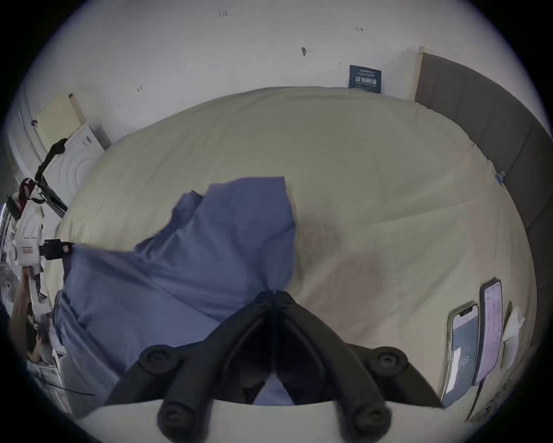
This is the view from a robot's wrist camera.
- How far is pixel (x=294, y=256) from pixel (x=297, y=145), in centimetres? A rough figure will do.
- 20 cm
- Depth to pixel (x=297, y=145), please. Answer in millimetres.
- 264 mm
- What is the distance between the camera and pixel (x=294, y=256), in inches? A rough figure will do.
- 6 in
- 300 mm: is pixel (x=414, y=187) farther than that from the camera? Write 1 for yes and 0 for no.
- 0
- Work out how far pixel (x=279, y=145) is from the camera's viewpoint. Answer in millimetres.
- 269 mm
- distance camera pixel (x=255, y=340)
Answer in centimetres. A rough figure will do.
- 7 cm
